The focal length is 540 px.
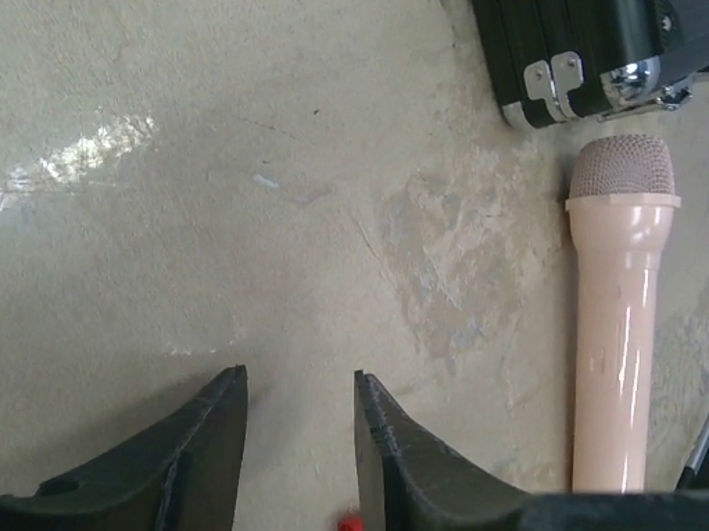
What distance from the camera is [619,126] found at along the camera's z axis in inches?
13.05

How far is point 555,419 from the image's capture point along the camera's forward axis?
0.274 metres

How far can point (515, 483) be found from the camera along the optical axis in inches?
9.83

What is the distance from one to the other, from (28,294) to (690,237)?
0.429 meters

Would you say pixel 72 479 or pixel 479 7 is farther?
pixel 479 7

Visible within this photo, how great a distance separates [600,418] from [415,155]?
6.23 inches

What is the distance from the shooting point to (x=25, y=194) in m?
0.124

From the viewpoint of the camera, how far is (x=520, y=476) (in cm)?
25.3

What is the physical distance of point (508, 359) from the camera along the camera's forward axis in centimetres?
24.9

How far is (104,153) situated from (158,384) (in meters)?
0.062

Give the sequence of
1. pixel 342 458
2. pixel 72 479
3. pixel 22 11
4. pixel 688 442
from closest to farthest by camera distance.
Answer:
pixel 72 479
pixel 22 11
pixel 342 458
pixel 688 442

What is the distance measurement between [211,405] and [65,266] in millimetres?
55

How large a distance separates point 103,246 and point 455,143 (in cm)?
14.9

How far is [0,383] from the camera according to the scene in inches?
4.67

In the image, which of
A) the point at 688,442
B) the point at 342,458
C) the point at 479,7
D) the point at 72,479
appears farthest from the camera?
the point at 688,442

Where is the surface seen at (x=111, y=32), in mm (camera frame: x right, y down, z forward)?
(-63, -60, 140)

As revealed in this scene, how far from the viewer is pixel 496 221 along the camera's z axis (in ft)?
0.807

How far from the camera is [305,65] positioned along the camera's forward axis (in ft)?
0.593

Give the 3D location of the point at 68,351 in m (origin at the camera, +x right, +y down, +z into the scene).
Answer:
(-0.070, 0.021, 0.128)

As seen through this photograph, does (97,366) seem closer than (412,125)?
Yes

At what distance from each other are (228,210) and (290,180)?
0.082 feet

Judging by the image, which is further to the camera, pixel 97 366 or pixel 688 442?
pixel 688 442

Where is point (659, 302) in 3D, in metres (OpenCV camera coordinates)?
(0.202, 0.025, 0.364)
